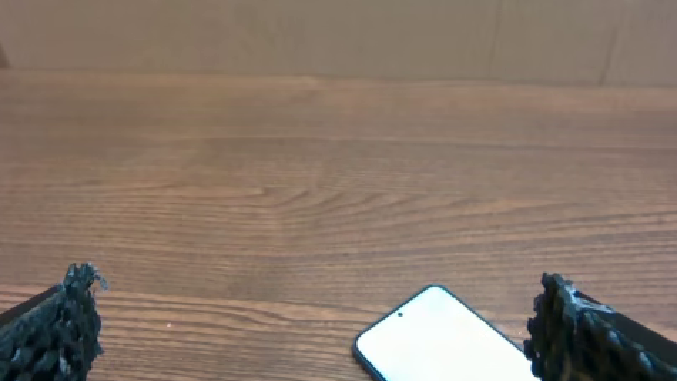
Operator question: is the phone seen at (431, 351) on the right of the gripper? yes
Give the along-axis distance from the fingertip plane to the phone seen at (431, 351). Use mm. 112 mm
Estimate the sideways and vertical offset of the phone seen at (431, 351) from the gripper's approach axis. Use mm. right 63 mm; down 150 mm
